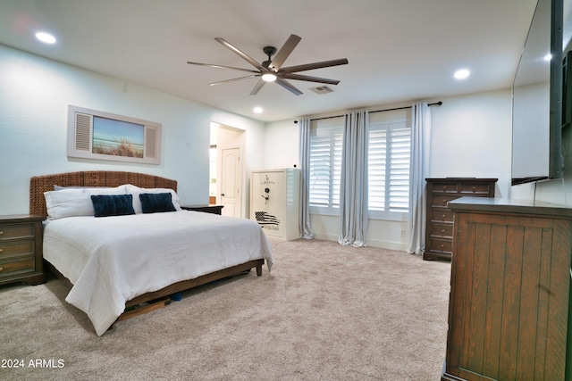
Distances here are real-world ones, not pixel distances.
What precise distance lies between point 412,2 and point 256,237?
2.74 metres

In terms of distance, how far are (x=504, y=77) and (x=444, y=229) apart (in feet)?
7.36

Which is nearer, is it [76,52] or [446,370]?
[446,370]

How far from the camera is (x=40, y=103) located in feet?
11.3

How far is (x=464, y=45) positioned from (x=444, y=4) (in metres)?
0.87

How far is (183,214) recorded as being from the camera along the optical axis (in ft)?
12.3

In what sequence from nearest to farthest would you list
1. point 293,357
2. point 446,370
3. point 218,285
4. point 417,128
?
point 446,370 → point 293,357 → point 218,285 → point 417,128

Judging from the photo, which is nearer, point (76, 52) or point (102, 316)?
point (102, 316)

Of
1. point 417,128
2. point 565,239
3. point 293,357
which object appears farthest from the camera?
point 417,128

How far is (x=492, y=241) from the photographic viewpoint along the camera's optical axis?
1376 mm

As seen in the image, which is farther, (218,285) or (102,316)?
(218,285)

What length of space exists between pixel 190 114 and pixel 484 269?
16.2 ft

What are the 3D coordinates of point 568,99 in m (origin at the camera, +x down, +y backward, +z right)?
(-0.44, -1.36, 1.37)

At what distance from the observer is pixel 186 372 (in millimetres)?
1634

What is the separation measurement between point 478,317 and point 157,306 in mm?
2388

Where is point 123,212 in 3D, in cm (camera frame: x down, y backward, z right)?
(28, -353, -205)

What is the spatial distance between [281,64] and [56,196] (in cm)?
301

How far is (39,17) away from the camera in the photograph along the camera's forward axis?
2.60 m

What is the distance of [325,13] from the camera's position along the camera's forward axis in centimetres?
248

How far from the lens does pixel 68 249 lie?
2.48 m

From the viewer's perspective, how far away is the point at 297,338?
6.64ft

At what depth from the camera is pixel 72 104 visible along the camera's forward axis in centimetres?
370

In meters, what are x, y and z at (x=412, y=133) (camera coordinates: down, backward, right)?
(-0.99, -4.82, 2.18)
